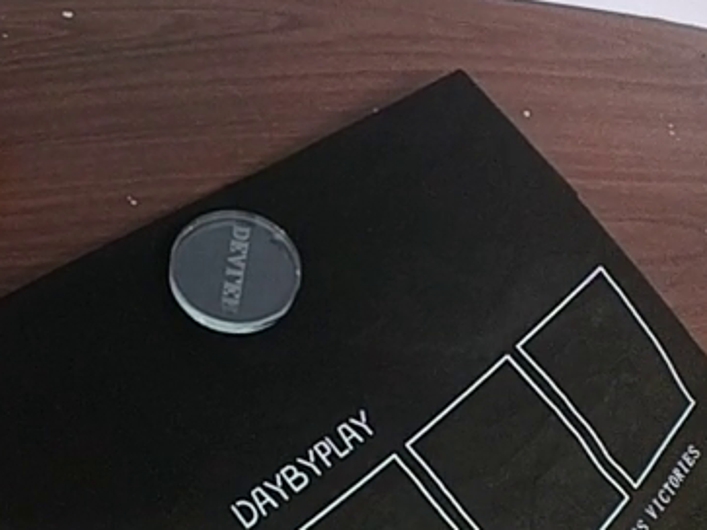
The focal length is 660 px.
Seen through the front of a slide of this image, which side holds the grey disc seen at (x=234, y=269), right or left? Answer: left
With pixel x increasing to the right, is the grey disc seen at (x=234, y=269)'s x-coordinate minus the image centre's x positive or negative? Answer: negative
